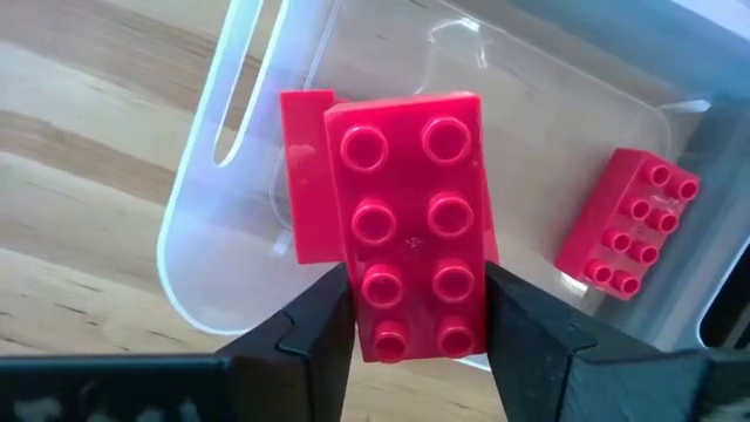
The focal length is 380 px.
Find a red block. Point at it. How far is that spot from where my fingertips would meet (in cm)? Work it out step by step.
Where the fingertips would meet: at (418, 276), depth: about 10.9 cm
Red block: at (409, 201), depth: about 8.2 cm
Forward = object depth - fingertip depth = 8.2 - 10.9 = -2.7 cm
Right of the fingertips: about -0.5 cm
Down from the fingertips: about -2.1 cm
Distance = sqrt(forward^2 + right^2 + down^2) = sqrt((-2.7)^2 + (-0.5)^2 + (-2.1)^2) = 3.5 cm
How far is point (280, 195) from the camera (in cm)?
17.8
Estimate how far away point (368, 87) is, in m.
0.17
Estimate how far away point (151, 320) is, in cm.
18.5
